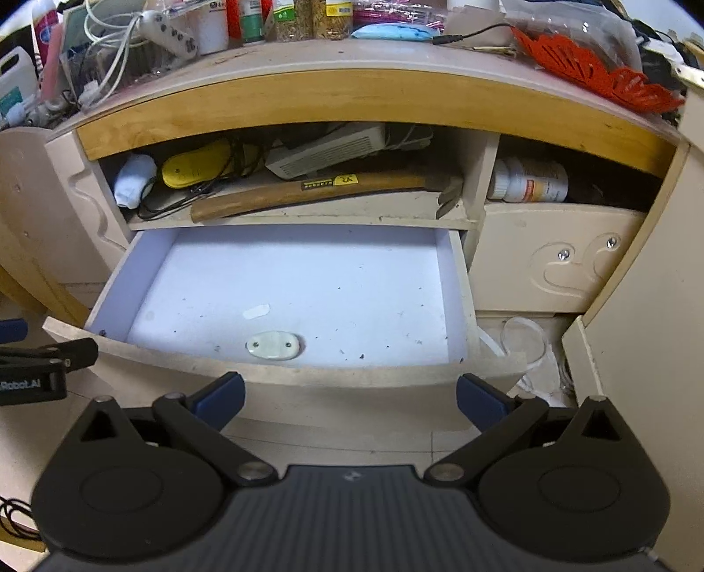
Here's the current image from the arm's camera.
The 3D distance between the spot at pixel (x=508, y=295) and the spot at pixel (x=267, y=30) comes to 0.545 m.
Behind the spot at pixel (x=504, y=498), at a greater camera distance, sits the spot at pixel (x=613, y=326), by 0.239 m.
The picture puts the spot at pixel (x=211, y=269) at a depth of 0.427 m.
Of the spot at pixel (x=267, y=30) and the spot at pixel (x=558, y=144), the camera is closer to the spot at pixel (x=558, y=144).
